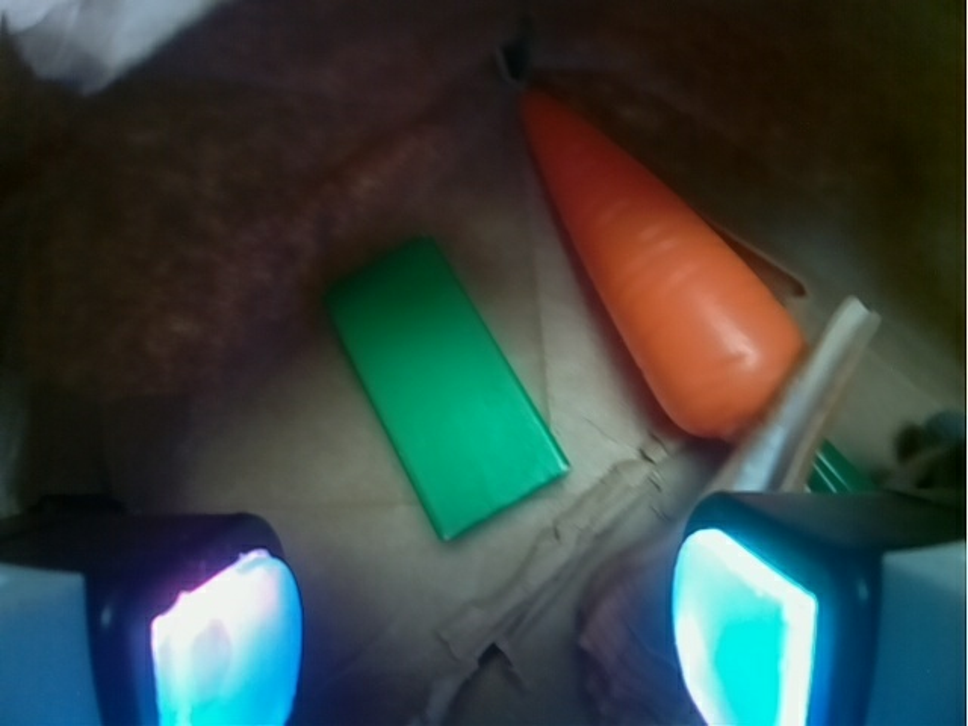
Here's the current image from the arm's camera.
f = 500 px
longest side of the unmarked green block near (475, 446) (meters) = 0.06
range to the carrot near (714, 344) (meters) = 0.09
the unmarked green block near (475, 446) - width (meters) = 0.03
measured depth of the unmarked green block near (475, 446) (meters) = 0.10
